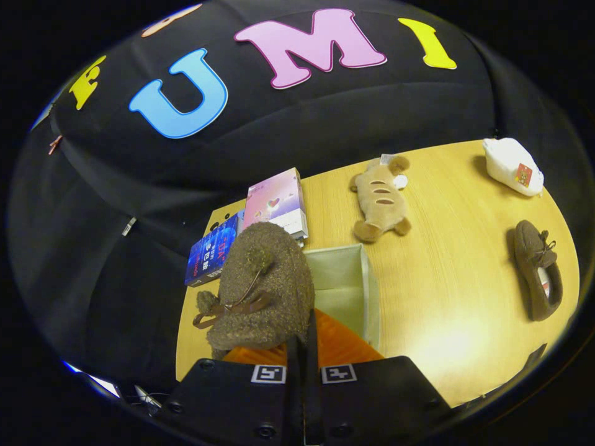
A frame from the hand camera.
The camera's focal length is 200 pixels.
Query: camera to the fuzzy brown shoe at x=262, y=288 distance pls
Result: 123mm.
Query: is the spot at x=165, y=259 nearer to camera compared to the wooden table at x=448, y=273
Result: No.
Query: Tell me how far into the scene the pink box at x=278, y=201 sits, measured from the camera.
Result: 488mm.
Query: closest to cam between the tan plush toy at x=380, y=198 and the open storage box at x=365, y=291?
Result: The open storage box.
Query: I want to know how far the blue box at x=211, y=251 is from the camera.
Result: 552mm.
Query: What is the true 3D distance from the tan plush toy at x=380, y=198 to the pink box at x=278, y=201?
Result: 236mm.
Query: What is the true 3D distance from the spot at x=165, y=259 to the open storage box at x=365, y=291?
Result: 998mm.
